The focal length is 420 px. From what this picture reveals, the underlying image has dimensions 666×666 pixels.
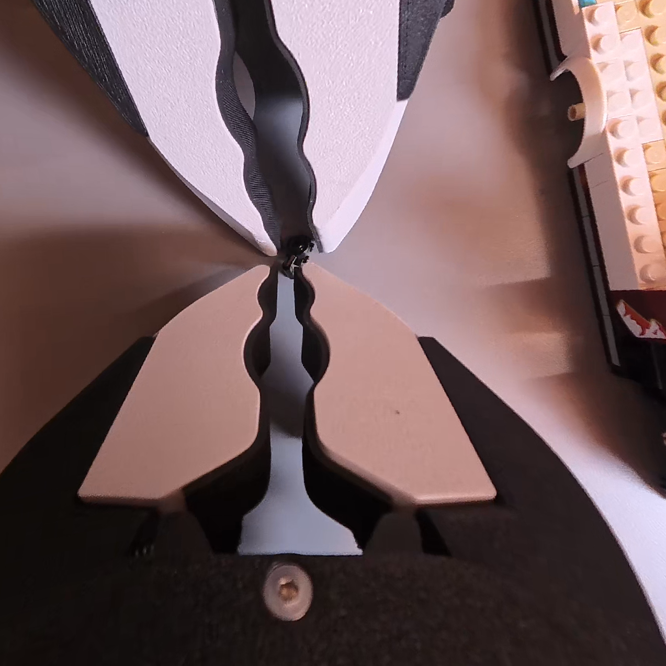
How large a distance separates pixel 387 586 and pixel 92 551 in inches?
1.53

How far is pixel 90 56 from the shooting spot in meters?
0.088

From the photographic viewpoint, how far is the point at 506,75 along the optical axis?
142mm

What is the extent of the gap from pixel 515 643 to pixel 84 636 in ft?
0.153

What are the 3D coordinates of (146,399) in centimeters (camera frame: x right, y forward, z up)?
(-3.6, 7.8, -1.2)

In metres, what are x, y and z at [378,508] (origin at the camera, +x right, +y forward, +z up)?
(0.007, 0.070, -0.027)

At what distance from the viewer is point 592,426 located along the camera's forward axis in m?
0.153

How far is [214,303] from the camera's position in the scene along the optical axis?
0.104 metres

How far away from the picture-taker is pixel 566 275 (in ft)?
0.487

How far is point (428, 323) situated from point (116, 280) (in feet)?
0.380

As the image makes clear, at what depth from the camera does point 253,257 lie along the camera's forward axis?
0.490 feet

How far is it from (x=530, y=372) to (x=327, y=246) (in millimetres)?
80

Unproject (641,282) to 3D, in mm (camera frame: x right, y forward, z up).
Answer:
(84, 126, 15)

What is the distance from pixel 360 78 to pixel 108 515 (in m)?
0.099

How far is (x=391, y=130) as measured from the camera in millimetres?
104

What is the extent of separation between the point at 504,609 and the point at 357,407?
3.6cm

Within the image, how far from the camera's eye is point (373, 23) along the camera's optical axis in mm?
85

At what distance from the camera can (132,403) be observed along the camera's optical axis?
0.077 metres
